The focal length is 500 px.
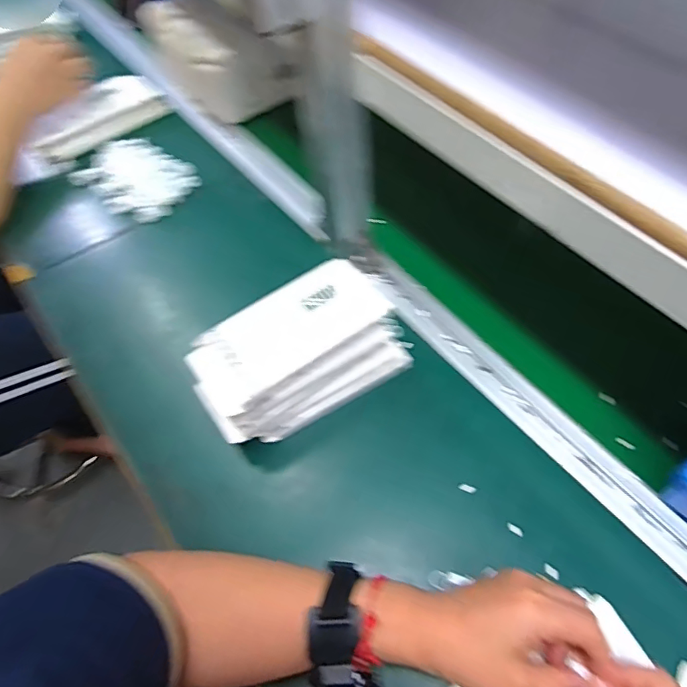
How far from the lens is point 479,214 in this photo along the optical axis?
0.648 metres

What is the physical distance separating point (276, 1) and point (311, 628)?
41.5 centimetres

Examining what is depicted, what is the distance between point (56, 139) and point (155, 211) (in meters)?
0.181

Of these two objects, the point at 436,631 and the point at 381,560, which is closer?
the point at 436,631

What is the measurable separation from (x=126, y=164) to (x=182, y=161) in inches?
2.65

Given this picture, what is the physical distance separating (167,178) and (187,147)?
0.244ft

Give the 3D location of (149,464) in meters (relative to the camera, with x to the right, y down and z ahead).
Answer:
(-0.174, 0.110, 0.466)

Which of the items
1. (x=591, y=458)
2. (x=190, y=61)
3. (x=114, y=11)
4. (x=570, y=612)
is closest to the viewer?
(x=570, y=612)

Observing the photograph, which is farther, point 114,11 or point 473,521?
point 114,11

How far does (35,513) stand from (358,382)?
0.956 metres

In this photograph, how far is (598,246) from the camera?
1.933 ft

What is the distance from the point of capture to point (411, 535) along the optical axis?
423 mm

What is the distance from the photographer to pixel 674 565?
378 mm

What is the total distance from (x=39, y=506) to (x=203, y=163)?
0.844m

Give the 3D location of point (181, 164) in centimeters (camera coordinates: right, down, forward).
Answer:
(-20.3, -22.7, 66.7)

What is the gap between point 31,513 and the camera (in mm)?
1090

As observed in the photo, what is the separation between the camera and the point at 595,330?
0.608m

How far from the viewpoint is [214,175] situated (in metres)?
0.665

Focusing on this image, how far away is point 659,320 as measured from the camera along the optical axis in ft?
1.827

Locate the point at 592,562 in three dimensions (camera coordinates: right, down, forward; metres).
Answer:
(0.201, 0.176, 0.381)

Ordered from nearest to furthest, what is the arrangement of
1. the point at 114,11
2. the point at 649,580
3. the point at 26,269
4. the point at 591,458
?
the point at 649,580 → the point at 591,458 → the point at 26,269 → the point at 114,11

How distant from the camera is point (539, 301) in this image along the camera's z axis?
0.643 metres
